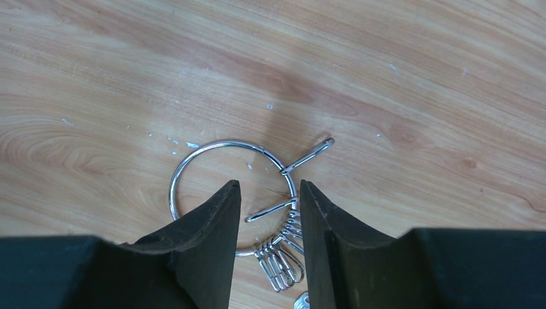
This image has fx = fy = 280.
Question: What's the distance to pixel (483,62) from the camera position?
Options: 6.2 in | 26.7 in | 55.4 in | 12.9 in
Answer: 6.2 in

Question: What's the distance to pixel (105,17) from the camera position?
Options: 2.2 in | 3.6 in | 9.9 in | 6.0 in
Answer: 6.0 in

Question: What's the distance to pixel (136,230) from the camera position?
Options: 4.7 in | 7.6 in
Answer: 7.6 in

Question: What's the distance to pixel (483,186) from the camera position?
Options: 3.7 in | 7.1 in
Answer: 7.1 in

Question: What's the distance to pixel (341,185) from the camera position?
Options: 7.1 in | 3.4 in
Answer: 7.1 in

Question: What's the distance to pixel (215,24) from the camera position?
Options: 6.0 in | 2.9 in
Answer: 6.0 in

